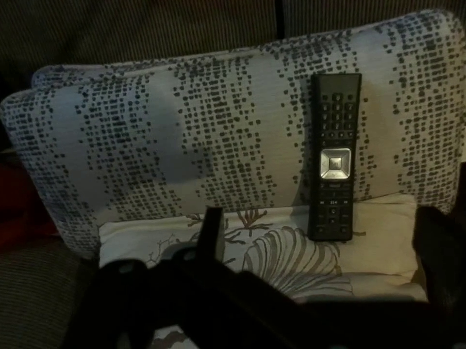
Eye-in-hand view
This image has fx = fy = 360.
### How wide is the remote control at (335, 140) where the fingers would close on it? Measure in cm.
Roughly 4.7 cm.

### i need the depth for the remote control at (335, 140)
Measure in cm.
I'd say 37.8 cm.

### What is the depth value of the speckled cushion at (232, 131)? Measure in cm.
The speckled cushion at (232, 131) sits about 39.9 cm away.

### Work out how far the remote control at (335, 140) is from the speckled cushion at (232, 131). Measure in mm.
Looks like 113 mm.

